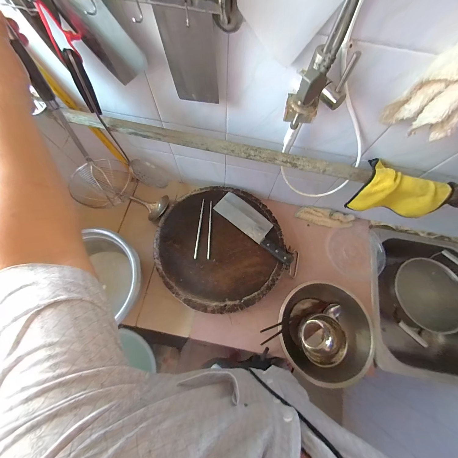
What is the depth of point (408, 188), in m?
0.389
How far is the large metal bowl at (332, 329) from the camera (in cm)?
52.7
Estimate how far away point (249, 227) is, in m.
0.586
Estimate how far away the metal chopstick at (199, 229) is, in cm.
60.0
